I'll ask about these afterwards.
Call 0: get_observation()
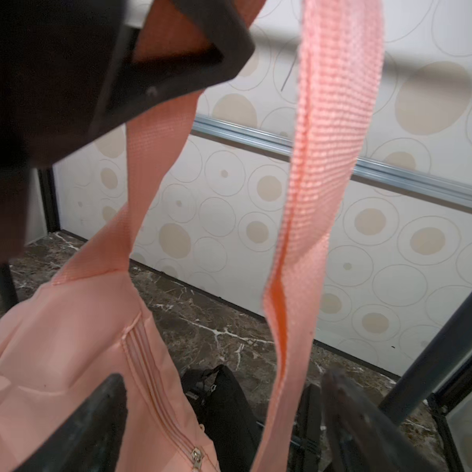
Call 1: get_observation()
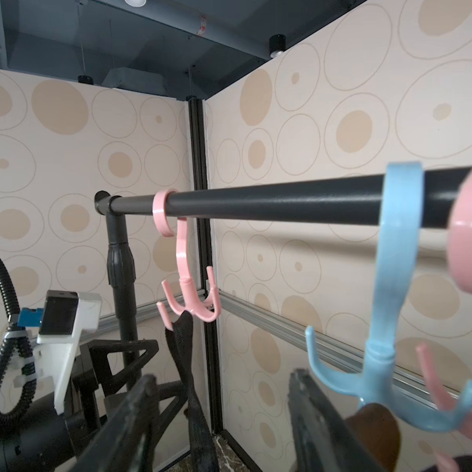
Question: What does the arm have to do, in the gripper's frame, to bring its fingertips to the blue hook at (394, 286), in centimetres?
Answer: 5.6 cm to the right, 3.4 cm up, 0.9 cm forward

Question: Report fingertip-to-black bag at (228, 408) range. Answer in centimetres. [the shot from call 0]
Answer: Approximately 35.5 cm

